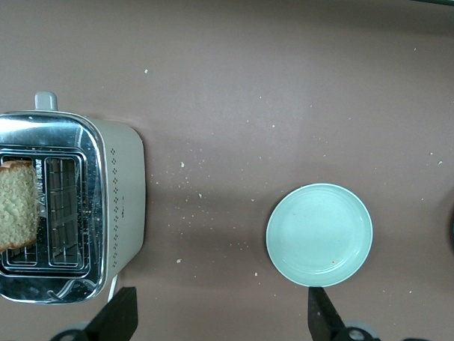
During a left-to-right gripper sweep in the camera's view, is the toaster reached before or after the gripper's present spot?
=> before
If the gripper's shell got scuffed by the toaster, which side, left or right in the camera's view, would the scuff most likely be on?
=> left
